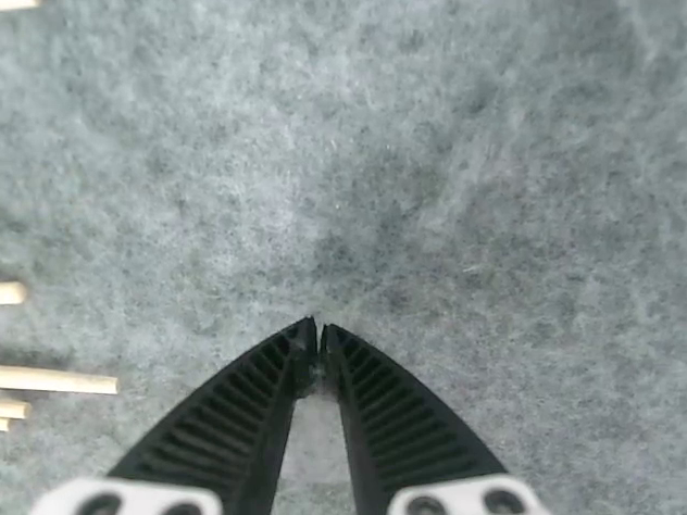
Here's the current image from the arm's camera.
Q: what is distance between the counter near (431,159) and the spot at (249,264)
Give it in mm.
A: Somewhere around 54mm.
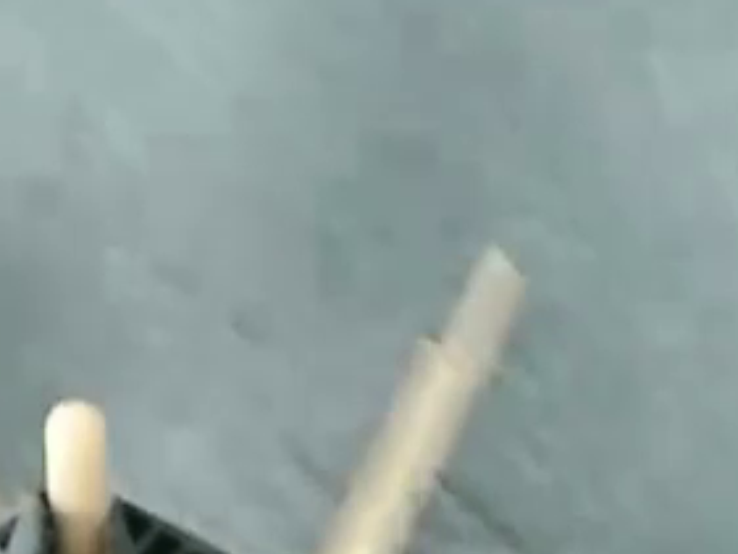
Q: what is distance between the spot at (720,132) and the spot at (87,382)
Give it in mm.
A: Somewhere around 187mm.
